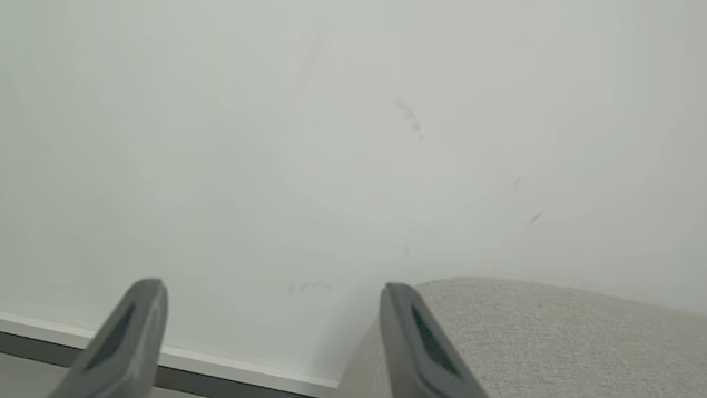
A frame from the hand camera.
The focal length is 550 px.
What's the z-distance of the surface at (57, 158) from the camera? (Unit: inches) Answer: 23.2 in or so.
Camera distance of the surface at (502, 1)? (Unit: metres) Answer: Roughly 0.539 m.
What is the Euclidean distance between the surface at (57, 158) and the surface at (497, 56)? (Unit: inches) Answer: I get 18.9 in.
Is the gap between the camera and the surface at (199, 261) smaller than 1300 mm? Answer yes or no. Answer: Yes.
